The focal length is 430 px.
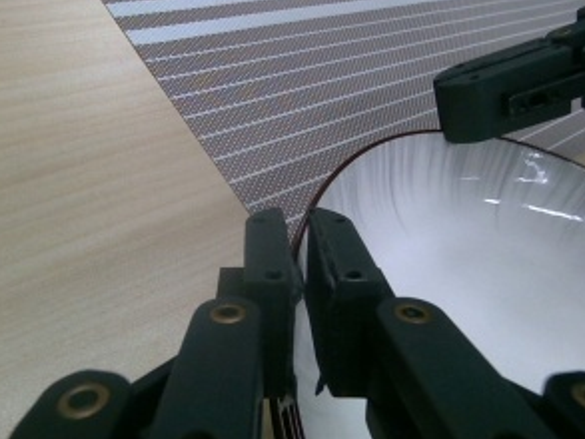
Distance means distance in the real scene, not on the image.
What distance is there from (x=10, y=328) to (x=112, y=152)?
7.5 centimetres

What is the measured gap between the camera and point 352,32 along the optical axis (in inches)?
10.74

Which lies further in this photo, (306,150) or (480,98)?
(306,150)

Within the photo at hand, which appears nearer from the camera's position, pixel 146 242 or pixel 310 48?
pixel 146 242

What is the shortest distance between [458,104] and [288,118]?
83 millimetres

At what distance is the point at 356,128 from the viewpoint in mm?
224

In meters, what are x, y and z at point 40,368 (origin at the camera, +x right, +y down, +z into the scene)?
(-0.073, 0.043, 0.119)

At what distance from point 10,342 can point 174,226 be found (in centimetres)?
6.4

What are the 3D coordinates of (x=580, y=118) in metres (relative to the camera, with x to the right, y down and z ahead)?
(0.190, -0.067, 0.304)

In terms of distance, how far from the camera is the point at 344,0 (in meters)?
0.291

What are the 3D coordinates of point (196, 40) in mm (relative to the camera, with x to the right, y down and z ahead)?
(-50, -92, 220)

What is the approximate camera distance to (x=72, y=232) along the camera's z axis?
144mm

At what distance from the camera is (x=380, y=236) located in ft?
0.572

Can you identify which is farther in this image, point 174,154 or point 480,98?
point 174,154

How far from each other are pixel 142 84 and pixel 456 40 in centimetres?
22.6

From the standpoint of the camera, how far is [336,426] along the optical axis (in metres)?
0.117

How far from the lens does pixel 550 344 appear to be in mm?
186

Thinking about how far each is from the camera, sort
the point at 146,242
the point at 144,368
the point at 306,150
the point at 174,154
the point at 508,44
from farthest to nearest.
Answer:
the point at 508,44 > the point at 306,150 > the point at 174,154 > the point at 146,242 > the point at 144,368

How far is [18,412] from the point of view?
0.367ft

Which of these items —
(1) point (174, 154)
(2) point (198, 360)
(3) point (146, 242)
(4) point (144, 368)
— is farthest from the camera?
(1) point (174, 154)

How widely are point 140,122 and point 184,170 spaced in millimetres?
30

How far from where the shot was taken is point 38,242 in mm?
138

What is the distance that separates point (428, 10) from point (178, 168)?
0.246m
